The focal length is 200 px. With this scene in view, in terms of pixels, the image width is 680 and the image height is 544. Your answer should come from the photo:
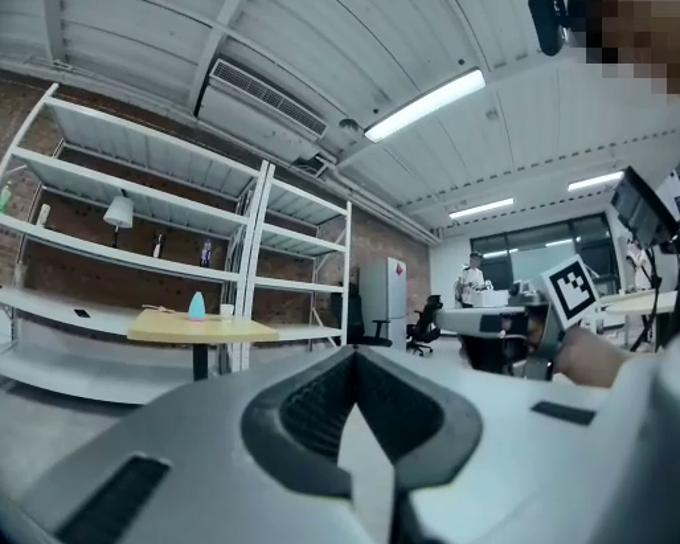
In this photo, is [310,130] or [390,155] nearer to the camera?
[310,130]

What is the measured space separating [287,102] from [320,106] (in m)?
0.42

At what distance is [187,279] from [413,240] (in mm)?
4491

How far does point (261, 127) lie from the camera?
1.70m

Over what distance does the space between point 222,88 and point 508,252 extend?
19.630 feet

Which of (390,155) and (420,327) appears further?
(420,327)

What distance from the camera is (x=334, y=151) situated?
244.2 cm

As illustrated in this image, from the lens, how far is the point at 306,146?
6.457 ft

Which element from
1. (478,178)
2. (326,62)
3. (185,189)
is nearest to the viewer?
(326,62)

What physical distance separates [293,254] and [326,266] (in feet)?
1.80

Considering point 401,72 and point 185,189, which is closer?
point 401,72

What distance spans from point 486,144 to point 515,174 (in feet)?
3.12

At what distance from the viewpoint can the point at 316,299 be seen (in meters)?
2.56

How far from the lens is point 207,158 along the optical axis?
3.931 feet

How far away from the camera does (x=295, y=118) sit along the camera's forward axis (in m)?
1.62

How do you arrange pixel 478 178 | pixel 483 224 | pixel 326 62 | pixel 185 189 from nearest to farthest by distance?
pixel 326 62 < pixel 185 189 < pixel 478 178 < pixel 483 224

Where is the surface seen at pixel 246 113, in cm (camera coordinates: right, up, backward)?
(-94.0, 149.6, -149.8)

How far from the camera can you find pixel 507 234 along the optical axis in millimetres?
3963

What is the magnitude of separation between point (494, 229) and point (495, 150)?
2771mm

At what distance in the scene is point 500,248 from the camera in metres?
4.07

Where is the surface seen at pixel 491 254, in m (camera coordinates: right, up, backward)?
(3.789, 0.353, -4.206)

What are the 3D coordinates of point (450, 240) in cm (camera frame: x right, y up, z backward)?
(299.7, 82.2, -489.6)

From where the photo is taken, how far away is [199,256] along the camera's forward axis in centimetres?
168.5
